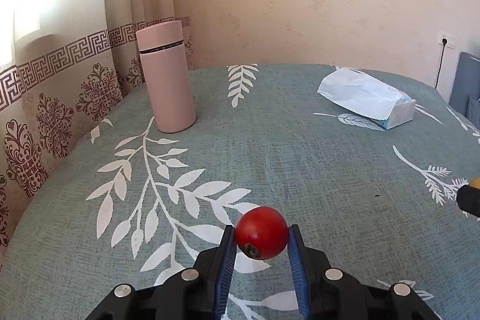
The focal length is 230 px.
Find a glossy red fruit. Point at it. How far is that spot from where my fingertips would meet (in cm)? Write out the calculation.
Where the fingertips would meet: pixel (261, 233), depth ≈ 13.1 cm
Glossy red fruit: pixel (263, 230), depth ≈ 11.1 cm
Ahead = object depth - fingertip depth = 11.1 - 13.1 = -2.0 cm
Right of the fingertips ≈ 0.1 cm
Down from the fingertips ≈ -0.6 cm
Distance = √(ahead² + right² + down²) = √((-2.0)² + 0.1² + (-0.6)²) = 2.1 cm
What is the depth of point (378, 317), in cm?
6.1
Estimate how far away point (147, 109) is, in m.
0.374
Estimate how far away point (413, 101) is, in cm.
30.8
